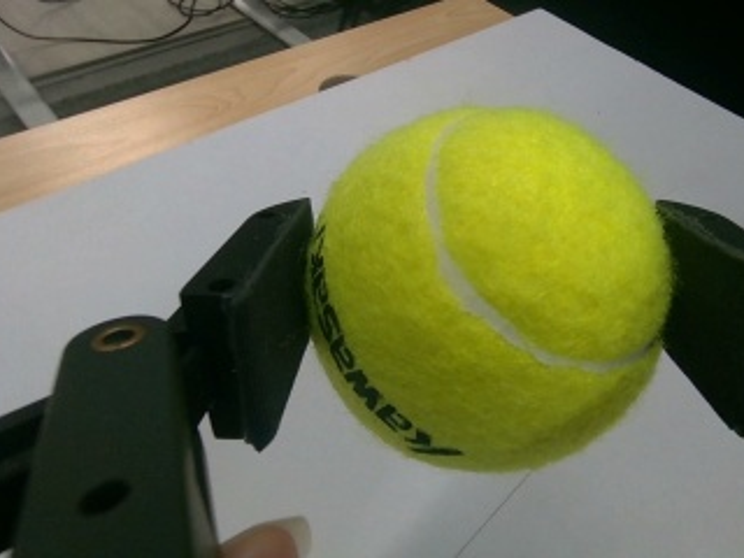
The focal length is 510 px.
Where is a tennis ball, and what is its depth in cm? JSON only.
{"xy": [487, 284], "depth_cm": 7.6}
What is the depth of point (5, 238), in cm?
27.4
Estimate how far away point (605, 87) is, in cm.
45.9
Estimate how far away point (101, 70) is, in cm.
149.5
